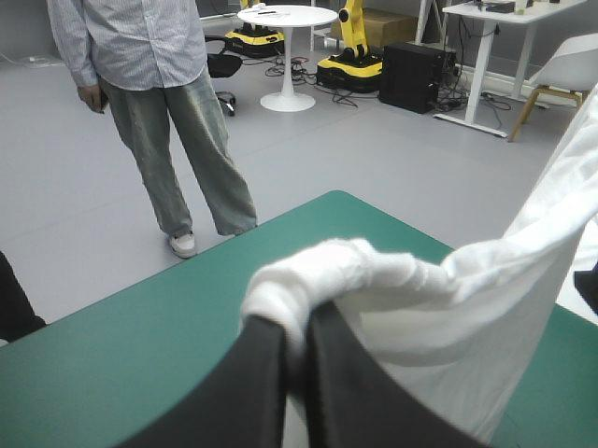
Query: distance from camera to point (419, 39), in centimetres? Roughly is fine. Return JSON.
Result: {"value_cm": 393}
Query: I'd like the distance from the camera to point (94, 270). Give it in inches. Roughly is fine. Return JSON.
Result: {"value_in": 78}
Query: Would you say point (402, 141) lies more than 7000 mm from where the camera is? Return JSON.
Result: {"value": false}
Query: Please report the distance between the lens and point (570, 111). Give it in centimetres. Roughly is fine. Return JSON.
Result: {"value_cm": 345}
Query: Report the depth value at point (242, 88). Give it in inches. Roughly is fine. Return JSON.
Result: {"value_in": 150}
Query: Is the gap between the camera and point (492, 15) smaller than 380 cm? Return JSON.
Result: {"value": true}
